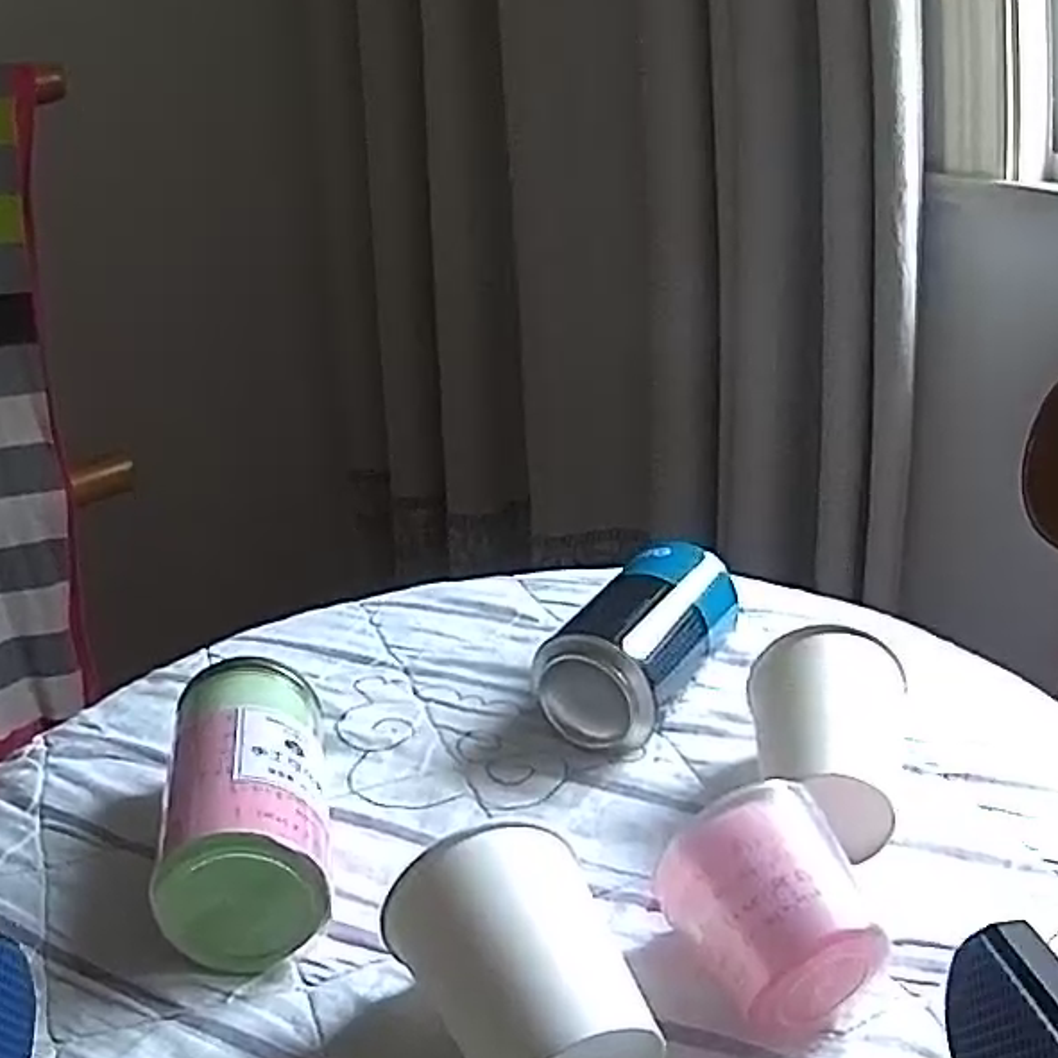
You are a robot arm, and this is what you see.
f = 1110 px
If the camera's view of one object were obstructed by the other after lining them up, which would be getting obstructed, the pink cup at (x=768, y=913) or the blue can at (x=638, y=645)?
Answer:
the blue can
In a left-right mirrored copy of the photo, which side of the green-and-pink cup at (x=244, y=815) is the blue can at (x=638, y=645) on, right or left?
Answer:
left
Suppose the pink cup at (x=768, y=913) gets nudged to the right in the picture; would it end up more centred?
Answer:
no
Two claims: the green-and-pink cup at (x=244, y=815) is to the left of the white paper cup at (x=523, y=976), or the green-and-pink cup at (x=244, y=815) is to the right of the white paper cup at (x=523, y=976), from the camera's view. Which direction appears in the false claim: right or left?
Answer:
right
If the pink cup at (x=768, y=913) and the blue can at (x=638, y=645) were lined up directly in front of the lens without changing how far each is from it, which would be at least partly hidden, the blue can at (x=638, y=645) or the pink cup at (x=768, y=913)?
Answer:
the blue can
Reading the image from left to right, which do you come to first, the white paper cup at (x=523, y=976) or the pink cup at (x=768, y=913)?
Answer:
the white paper cup
